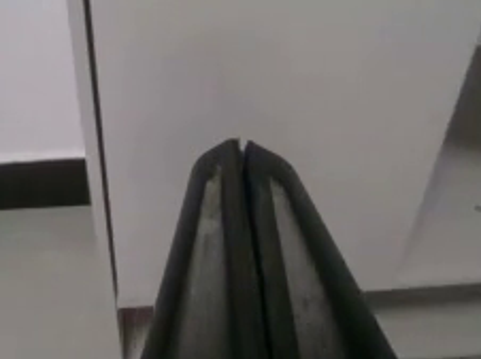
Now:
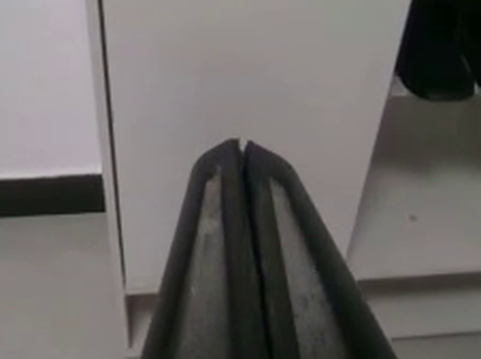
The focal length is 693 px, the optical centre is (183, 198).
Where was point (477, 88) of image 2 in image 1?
out of view
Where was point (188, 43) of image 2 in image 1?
out of view
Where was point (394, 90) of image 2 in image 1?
[473, 38]
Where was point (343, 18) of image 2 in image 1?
out of view
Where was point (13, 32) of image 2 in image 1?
out of view
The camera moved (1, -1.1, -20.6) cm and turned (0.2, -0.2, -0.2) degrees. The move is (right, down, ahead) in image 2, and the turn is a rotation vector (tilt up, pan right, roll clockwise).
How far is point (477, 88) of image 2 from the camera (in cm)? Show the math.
Match in image 1: out of view, so can't triangulate
Depth by eye ≈ 81.3 cm
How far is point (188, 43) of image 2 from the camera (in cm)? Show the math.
Match in image 1: out of view, so can't triangulate
Depth by eye ≈ 63.4 cm
